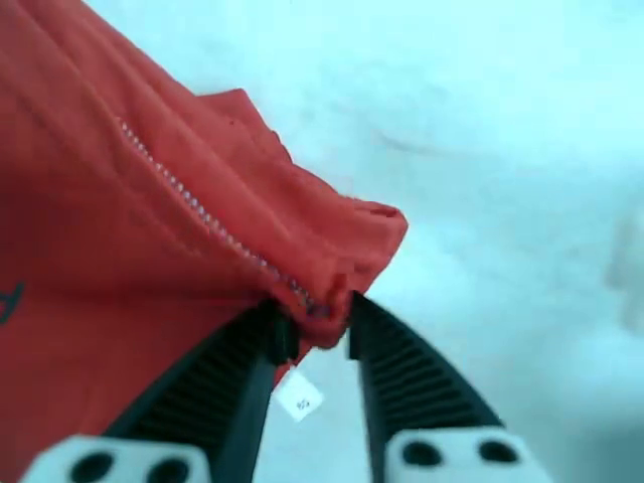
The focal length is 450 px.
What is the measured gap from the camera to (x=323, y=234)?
0.143m

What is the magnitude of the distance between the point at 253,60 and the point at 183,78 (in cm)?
2.4

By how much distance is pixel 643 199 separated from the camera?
16.2 centimetres

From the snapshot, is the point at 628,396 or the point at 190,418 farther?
the point at 628,396

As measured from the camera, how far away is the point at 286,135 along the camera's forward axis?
156 millimetres

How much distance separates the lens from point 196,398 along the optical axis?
0.293 feet

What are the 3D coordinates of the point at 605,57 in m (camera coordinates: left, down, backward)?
(-0.091, -0.059, -0.146)

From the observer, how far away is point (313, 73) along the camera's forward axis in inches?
5.88

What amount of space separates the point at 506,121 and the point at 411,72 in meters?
0.036

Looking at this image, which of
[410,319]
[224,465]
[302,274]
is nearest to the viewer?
[224,465]

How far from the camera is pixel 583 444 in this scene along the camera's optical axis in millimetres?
200

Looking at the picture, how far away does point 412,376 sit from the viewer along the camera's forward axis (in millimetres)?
96

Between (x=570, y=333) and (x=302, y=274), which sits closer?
(x=302, y=274)

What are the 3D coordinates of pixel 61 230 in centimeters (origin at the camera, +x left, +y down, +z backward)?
(7.5, -0.3, -13.1)

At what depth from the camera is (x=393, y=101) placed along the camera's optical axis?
0.497 ft

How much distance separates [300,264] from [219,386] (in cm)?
5.1

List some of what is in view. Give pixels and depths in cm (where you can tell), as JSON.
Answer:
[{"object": "stitched hem", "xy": [200, 216]}, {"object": "small white tag", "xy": [298, 399], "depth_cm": 19.4}]

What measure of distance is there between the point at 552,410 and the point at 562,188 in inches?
3.82
